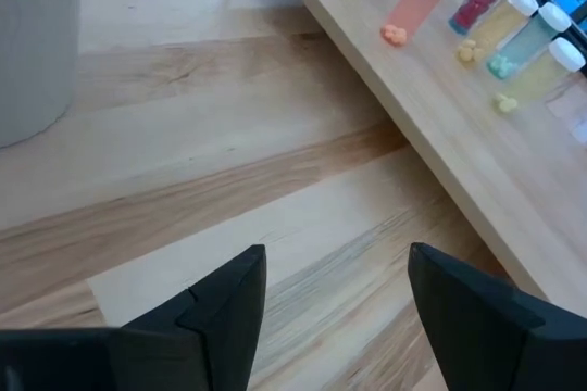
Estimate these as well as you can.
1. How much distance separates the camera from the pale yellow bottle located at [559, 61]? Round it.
0.24 m
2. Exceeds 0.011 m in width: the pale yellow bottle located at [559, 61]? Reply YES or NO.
YES
